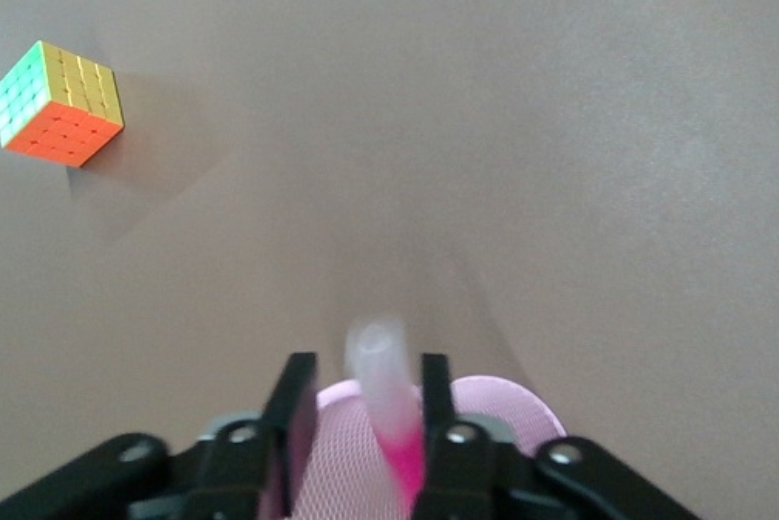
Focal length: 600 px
the pink marker from gripper fingertips: 2.3cm
